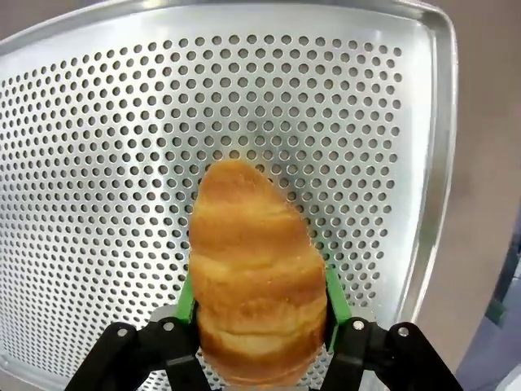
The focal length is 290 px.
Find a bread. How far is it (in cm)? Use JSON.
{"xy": [257, 272], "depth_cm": 10.1}
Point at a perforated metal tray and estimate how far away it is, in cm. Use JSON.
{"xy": [125, 95], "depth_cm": 13.1}
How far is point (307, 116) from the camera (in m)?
0.14
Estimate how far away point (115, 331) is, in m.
0.09
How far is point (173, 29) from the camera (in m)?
0.12
